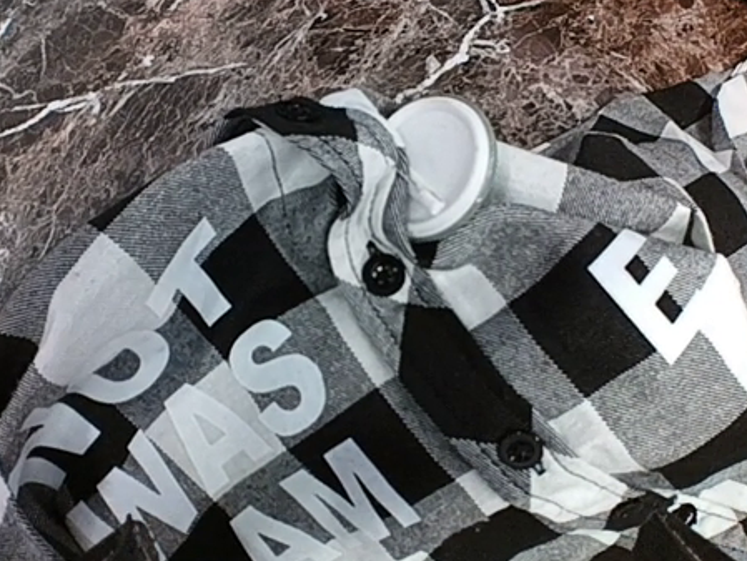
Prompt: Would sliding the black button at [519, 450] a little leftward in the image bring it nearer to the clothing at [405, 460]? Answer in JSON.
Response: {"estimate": "yes"}

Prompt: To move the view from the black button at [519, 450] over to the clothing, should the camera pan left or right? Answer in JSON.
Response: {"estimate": "left"}

